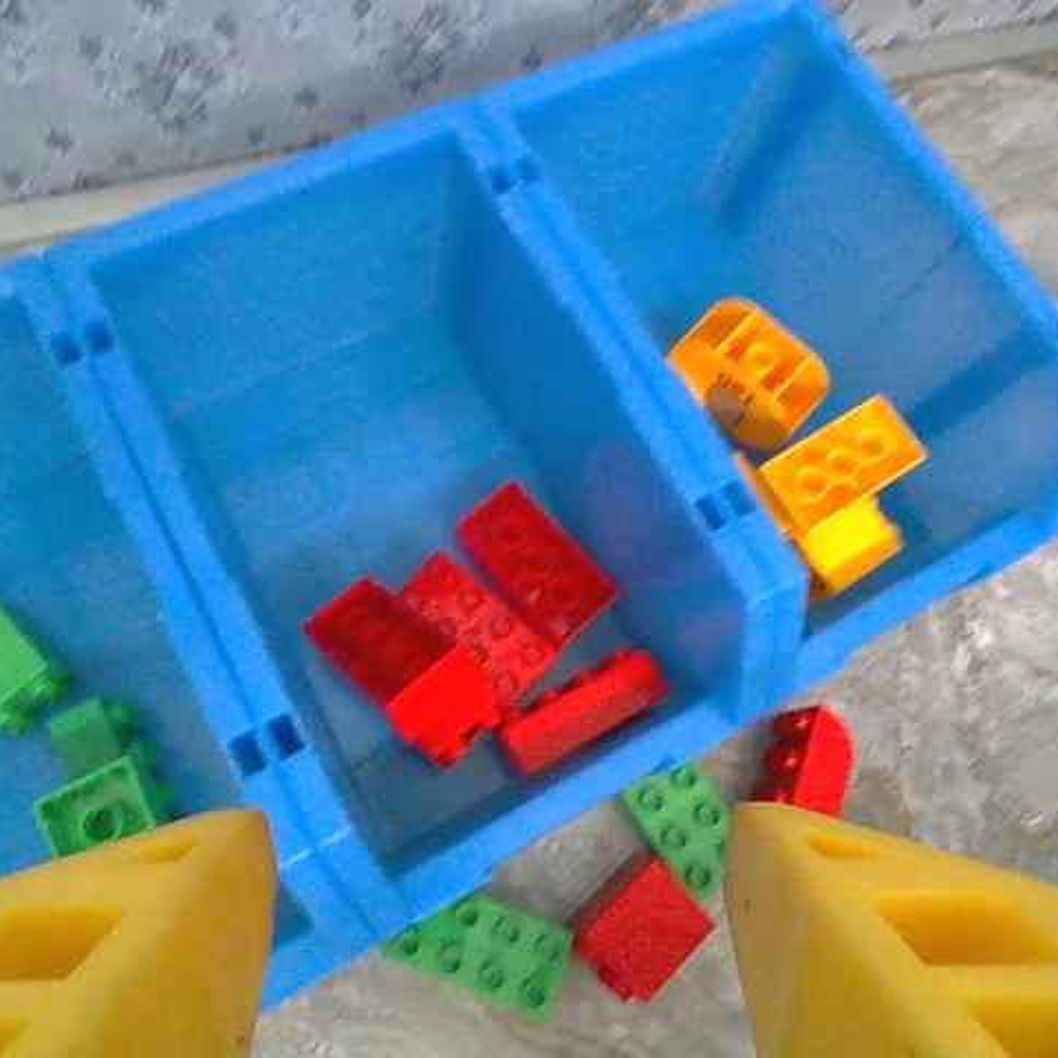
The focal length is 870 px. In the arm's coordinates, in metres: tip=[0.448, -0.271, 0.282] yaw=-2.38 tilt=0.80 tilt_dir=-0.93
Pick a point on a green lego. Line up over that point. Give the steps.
Green lego: pixel (481, 946)
Spot straight below the gripper: (421, 849)
Offset right in the picture ≈ 0.023 m
Offset up in the picture ≈ -0.033 m
Picture right, in the arm's axes = (cos(yaw), sin(yaw)) = (cos(-2.38), sin(-2.38)) = (-0.724, -0.690)
Picture up, in the arm's axes = (-sin(yaw), cos(yaw)) = (0.690, -0.724)
Move = offset right × picture right + offset up × picture up = 0.023 × (-0.724, -0.690) + (-0.033) × (0.690, -0.724) = (-0.039, 0.008) m
New position = tip + move = (0.448, -0.271) + (-0.039, 0.008) = (0.409, -0.263) m
Length of the move = √((-0.039)² + 0.008²) = 0.040 m
Lined up to begin with (within 0.02 m)? 0.040 ≥ 0.02, so no
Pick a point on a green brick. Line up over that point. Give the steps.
Green brick: pixel (677, 805)
Spot straight below the gripper: (421, 849)
Offset right in the picture ≈ 0.099 m
Offset up in the picture ≈ 0.016 m
Picture right, in the arm's axes = (cos(yaw), sin(yaw)) = (cos(-2.38), sin(-2.38)) = (-0.724, -0.690)
Picture up, in the arm's axes = (-sin(yaw), cos(yaw)) = (0.690, -0.724)
Move = offset right × picture right + offset up × picture up = 0.099 × (-0.724, -0.690) + 0.016 × (0.690, -0.724) = (-0.061, -0.080) m
New position = tip + move = (0.448, -0.271) + (-0.061, -0.080) = (0.387, -0.351) m
Length of the move = √((-0.061)² + (-0.080)²) = 0.101 m
Lined up to begin with (within 0.02 m)? 0.101 ≥ 0.02, so no
